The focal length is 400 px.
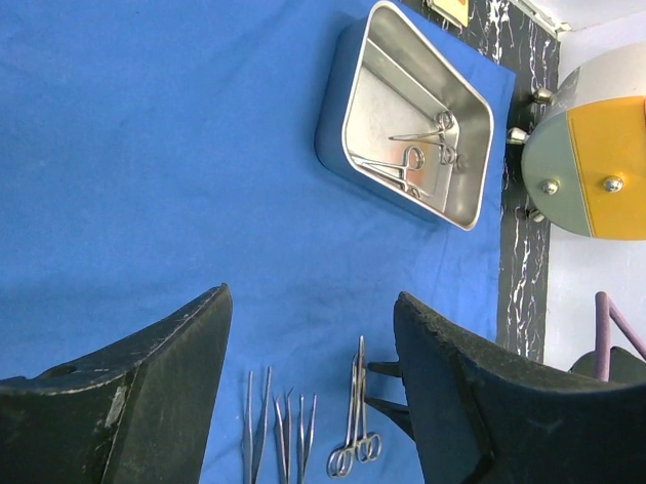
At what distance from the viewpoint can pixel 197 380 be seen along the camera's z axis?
0.353 feet

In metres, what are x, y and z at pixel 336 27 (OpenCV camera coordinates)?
(0.013, -0.201, 0.375)

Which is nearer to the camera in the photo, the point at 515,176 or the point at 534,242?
the point at 515,176

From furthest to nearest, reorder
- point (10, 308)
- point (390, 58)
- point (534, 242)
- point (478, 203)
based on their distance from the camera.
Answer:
point (534, 242), point (478, 203), point (390, 58), point (10, 308)

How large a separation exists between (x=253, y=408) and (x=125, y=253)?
0.166 meters

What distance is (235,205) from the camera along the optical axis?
31.3 centimetres

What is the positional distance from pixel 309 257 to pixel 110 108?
0.638 ft

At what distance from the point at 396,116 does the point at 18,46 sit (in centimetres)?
33.6

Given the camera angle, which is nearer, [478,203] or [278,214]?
[278,214]

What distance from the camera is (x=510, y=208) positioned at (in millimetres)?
645

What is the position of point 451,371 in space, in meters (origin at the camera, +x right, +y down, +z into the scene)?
(0.027, 0.027, 0.083)

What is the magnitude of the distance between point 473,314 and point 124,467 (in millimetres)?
558

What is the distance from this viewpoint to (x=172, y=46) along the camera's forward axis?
0.276 m

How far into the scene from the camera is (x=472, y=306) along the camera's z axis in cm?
56.3

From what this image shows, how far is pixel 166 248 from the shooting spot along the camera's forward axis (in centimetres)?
27.9

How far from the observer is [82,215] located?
0.243 m

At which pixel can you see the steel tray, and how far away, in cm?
(337, 130), 33.2 cm

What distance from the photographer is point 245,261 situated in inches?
12.66
